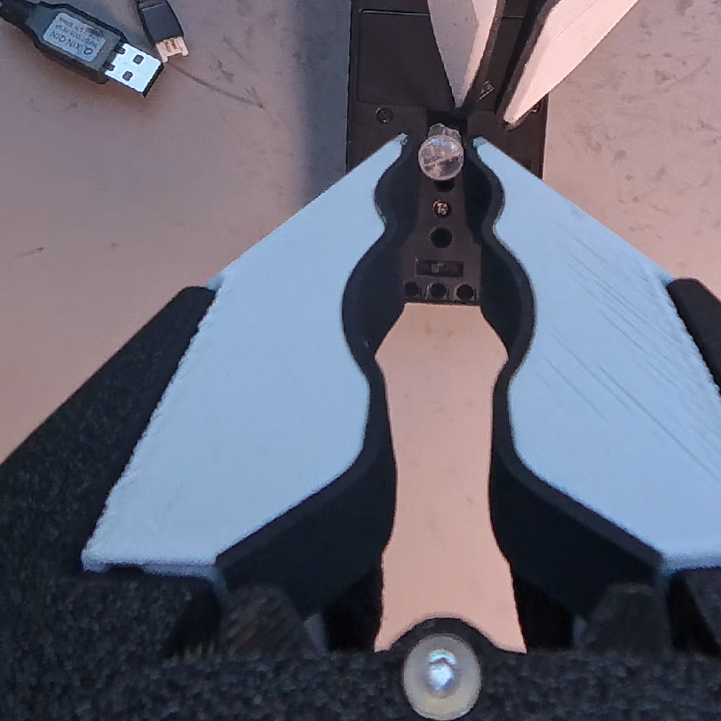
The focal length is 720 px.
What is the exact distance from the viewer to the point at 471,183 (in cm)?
12.1

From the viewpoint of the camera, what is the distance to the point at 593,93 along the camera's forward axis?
0.202 m

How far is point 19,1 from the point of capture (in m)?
0.208

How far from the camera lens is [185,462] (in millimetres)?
78

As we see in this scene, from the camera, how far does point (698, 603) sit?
6.3cm

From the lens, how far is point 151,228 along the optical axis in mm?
237
